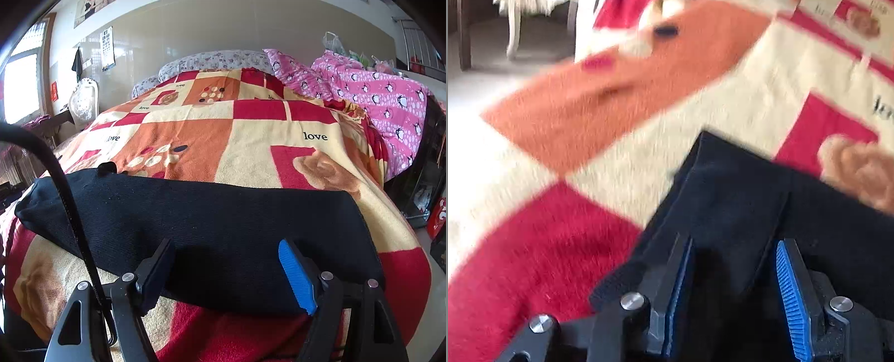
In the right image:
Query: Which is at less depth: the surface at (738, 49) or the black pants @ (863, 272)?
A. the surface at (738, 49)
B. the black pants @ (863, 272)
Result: B
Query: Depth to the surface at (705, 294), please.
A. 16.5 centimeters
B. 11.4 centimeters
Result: B
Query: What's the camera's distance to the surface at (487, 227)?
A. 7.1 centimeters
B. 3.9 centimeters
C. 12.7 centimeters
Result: C
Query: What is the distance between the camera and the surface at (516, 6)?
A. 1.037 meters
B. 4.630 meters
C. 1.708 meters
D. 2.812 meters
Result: A
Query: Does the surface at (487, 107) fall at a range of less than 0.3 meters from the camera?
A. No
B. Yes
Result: B
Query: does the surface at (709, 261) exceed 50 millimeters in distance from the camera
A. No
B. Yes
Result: B
